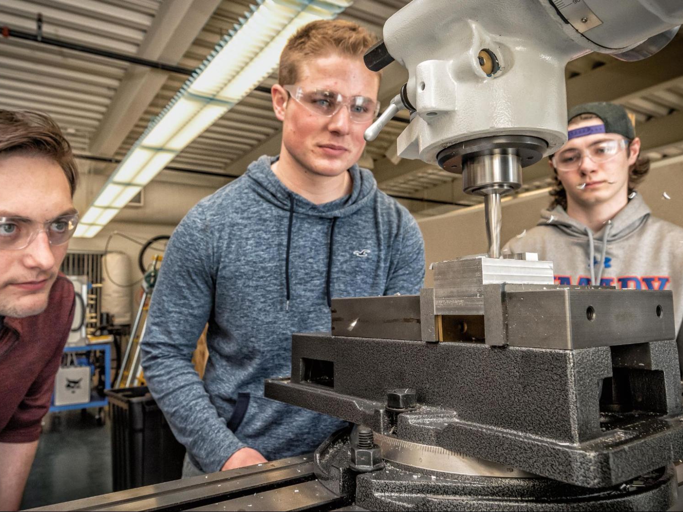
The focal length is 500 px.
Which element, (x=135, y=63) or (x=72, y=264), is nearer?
(x=135, y=63)

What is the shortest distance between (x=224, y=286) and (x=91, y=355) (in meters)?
6.34

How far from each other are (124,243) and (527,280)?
8441 mm

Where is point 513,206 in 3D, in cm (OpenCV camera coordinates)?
(83, -24, 241)

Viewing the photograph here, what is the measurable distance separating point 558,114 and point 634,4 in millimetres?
123

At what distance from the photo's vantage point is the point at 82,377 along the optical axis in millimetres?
4900

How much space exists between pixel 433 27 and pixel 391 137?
5.29 meters

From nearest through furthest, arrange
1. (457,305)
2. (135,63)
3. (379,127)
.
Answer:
(457,305) → (379,127) → (135,63)

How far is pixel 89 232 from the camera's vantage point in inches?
305

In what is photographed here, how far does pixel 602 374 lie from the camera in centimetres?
46

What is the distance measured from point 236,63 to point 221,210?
1870 mm

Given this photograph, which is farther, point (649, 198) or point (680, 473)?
point (649, 198)

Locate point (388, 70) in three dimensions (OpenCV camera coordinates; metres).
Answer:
(0.26, -1.03, 2.78)

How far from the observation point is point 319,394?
0.68 m

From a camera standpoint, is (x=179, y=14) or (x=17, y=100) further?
(x=17, y=100)

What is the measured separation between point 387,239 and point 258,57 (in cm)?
183

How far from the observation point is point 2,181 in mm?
1147

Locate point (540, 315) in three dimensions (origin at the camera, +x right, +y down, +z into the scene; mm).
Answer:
(179, 53, 452)

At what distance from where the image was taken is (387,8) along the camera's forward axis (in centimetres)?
353

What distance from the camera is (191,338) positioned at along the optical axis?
44.9 inches

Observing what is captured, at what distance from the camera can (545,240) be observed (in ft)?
6.06

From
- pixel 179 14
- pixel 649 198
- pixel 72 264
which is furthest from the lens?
pixel 72 264

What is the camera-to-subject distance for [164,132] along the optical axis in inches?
156
